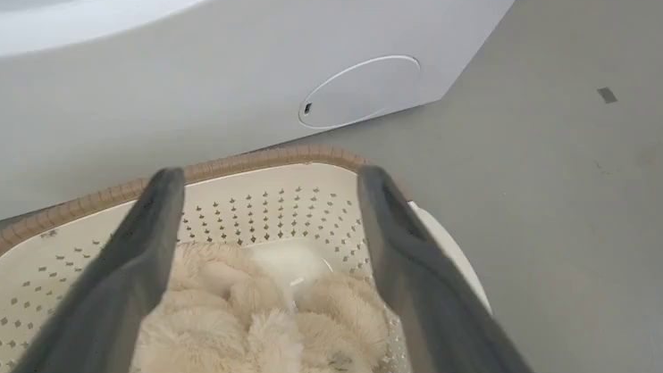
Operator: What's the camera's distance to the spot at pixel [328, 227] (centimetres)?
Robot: 36.9 cm
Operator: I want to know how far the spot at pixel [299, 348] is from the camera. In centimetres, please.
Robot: 26.2 cm
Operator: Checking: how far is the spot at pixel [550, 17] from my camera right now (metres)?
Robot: 0.585 m
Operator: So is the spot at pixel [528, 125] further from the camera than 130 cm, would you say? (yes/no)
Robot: No
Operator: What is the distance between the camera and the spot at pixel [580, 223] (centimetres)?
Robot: 48.1 cm
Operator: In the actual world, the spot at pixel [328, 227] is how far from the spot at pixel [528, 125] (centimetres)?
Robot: 29.0 cm
